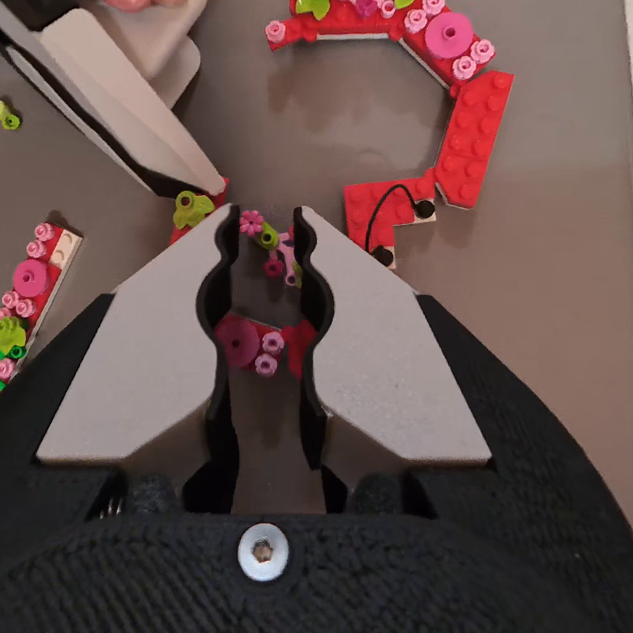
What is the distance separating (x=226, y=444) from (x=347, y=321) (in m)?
0.108

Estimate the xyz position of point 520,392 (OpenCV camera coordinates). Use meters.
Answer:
(0.033, 0.012, 0.080)

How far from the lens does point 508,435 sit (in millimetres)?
74

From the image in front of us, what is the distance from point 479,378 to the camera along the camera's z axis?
0.270 feet

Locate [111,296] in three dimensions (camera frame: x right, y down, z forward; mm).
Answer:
(-45, -5, 91)

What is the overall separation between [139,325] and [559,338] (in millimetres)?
142

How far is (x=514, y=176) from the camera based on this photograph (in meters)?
0.161

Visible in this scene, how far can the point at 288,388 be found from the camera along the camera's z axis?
17.5 cm

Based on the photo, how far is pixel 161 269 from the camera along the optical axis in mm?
99

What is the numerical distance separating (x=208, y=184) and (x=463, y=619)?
0.394ft

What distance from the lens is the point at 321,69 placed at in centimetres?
16.5

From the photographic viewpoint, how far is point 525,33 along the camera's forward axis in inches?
6.18

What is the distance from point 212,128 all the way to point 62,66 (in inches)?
2.81

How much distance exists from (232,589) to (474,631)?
2.5 centimetres

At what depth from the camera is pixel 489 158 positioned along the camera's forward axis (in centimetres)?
16.1

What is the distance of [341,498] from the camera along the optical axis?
17.5 centimetres

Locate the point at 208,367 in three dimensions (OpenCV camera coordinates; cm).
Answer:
(-2.0, 0.9, 7.9)
